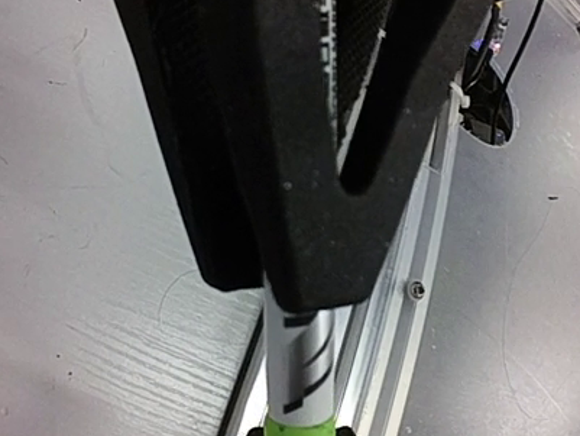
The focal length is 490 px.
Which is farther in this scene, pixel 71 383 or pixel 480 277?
pixel 480 277

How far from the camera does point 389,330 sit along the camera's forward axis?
0.846ft

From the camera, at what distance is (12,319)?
0.185 m

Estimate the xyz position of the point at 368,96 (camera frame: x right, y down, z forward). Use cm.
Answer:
(1.0, -1.6, 6.3)

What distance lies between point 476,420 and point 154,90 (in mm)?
285

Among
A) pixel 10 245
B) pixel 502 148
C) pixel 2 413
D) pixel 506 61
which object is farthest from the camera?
pixel 506 61

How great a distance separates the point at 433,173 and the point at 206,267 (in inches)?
10.56

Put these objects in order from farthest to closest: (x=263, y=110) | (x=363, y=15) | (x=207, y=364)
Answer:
(x=207, y=364)
(x=363, y=15)
(x=263, y=110)

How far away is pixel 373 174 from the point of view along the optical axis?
6.0 cm

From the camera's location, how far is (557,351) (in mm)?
327

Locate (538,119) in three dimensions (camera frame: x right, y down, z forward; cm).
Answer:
(22.7, -8.8, 40.4)

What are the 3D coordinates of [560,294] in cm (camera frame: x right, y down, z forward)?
(21.3, 6.3, 34.7)

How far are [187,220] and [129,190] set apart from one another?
174 millimetres

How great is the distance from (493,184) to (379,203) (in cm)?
31.3

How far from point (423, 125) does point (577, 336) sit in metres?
0.371

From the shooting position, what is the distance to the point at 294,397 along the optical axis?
66mm

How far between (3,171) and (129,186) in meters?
0.061

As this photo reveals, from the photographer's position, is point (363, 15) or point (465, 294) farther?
point (465, 294)

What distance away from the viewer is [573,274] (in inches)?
14.38

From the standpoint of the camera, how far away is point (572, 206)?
39.2cm

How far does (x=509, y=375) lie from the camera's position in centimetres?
29.5

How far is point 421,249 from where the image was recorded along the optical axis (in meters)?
0.286

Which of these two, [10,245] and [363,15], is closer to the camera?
[363,15]
